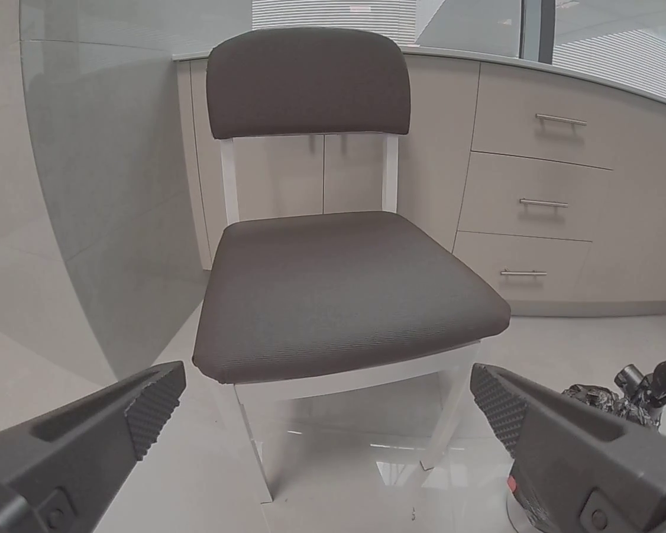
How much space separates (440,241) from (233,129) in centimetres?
62.3

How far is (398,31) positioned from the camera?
1090mm

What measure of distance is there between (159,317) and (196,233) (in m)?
0.29

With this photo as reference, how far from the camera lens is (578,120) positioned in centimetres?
60.5

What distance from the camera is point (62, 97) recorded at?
0.37m

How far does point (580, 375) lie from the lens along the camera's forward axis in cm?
76.5

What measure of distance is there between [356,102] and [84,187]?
21.91 inches

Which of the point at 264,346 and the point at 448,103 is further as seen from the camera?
the point at 448,103

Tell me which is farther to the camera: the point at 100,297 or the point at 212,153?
the point at 212,153

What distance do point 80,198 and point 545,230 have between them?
114.1cm

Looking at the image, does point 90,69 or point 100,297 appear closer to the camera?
point 90,69

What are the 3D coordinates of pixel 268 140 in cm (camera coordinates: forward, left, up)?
(75.1, 17.0, 33.0)

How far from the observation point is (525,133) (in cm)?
65.2

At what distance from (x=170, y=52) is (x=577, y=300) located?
1.46m

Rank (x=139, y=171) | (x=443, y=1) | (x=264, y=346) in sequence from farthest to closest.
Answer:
(x=443, y=1) → (x=139, y=171) → (x=264, y=346)

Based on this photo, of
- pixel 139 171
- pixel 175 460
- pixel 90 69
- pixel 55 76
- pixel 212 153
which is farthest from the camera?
pixel 212 153

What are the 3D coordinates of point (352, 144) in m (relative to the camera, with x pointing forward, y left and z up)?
(0.733, -0.052, 0.307)

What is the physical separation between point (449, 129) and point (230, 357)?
697mm

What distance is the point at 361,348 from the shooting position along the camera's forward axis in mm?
306

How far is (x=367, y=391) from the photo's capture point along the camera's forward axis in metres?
0.78

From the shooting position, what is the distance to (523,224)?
0.78 m

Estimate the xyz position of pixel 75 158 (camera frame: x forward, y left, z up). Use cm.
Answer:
(43.4, 48.1, 18.5)

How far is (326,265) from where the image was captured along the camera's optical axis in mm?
428
